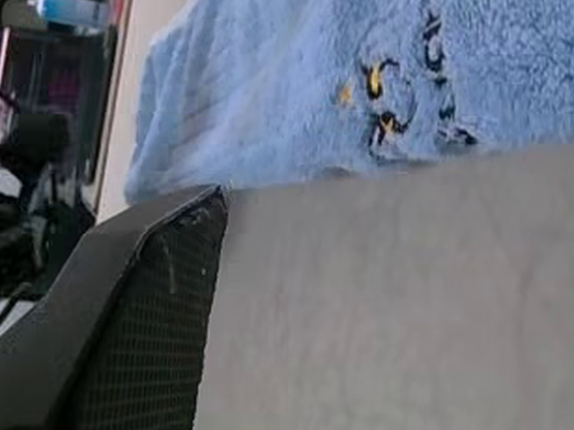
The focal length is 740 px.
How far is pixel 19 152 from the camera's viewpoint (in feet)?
1.403

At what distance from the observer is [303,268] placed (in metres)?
0.268

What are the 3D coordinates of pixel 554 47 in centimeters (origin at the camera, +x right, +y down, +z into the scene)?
(4.2, -2.6, 10.9)

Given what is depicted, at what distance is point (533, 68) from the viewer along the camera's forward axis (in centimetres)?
11.5

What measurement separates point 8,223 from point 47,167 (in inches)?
1.45

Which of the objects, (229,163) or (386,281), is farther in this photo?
(229,163)

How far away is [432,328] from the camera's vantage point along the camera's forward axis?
0.186 metres

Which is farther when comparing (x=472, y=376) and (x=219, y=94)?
(x=219, y=94)

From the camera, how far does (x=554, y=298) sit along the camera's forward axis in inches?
5.62

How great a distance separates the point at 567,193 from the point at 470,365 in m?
0.051

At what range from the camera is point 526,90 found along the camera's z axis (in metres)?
0.118

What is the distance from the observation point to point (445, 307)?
0.181 metres

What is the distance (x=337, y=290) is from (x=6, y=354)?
179mm

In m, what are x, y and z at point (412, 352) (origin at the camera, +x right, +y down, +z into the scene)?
(0.033, 0.036, 0.195)

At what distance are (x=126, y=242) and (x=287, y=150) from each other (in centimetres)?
15.6

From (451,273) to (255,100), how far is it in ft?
0.386

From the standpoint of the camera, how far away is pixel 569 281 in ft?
0.454

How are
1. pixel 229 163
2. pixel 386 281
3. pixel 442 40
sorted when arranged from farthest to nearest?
1. pixel 229 163
2. pixel 386 281
3. pixel 442 40

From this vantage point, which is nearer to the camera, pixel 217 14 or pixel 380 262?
pixel 380 262

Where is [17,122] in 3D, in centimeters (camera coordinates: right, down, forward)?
(-14.6, -5.2, 42.7)

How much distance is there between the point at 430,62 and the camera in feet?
0.485

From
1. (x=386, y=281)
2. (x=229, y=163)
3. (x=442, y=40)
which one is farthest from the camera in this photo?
(x=229, y=163)

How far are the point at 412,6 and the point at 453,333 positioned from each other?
0.078 metres
